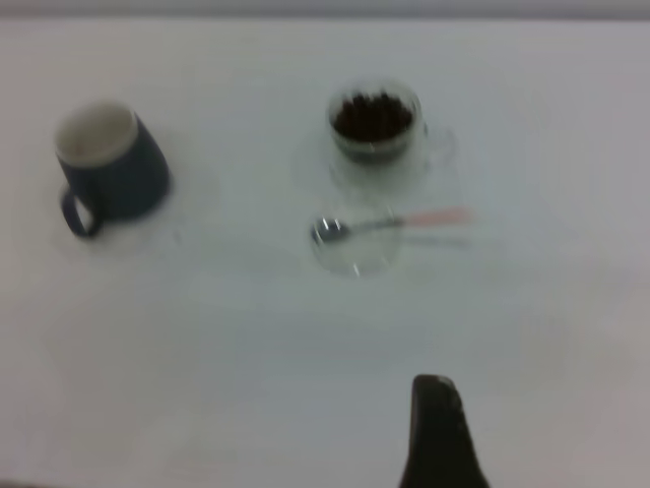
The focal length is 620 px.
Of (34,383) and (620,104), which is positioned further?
(620,104)

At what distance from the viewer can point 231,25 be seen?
756 millimetres

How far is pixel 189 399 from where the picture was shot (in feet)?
1.682

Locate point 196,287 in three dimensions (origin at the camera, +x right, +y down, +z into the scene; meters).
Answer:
(-0.113, 0.034, 0.568)

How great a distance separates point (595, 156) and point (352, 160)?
0.769 feet

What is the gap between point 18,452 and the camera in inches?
19.90

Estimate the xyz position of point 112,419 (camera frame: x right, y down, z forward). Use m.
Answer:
(-0.170, 0.139, 0.511)

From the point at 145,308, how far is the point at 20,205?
19.6 cm

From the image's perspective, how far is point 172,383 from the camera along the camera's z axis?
0.522 metres

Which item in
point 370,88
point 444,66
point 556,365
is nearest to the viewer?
point 556,365

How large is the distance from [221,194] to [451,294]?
0.812ft

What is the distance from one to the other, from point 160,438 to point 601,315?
0.371 m

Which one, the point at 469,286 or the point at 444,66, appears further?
the point at 444,66

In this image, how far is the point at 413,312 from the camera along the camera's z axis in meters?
0.532

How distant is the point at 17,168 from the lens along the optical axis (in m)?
0.669

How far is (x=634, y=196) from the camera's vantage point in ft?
1.867

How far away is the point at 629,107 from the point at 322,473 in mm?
465

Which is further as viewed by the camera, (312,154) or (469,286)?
(312,154)

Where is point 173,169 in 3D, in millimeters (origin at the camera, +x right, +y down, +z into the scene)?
(-153, -84, 646)

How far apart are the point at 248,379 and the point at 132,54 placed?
0.446m

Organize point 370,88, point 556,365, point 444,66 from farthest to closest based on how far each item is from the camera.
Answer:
point 444,66 → point 370,88 → point 556,365

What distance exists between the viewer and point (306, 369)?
0.515 m

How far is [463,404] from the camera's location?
48.5cm
